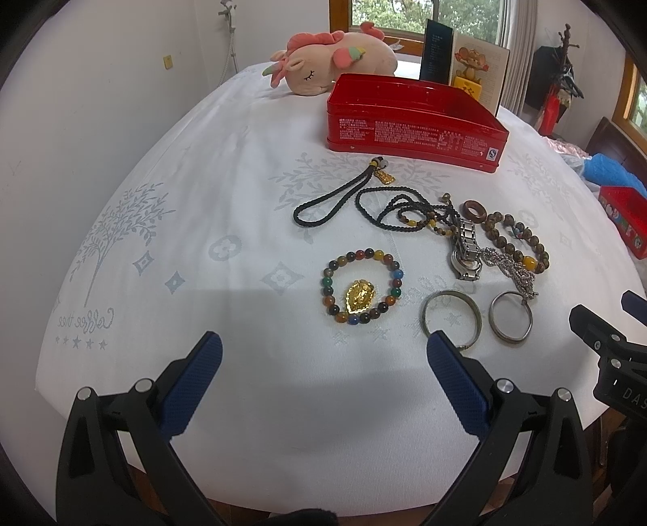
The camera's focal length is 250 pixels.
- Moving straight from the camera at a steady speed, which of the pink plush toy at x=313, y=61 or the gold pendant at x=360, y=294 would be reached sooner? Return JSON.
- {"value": "the gold pendant"}
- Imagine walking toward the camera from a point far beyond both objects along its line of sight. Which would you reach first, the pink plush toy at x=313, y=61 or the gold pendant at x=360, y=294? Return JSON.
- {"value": "the pink plush toy"}
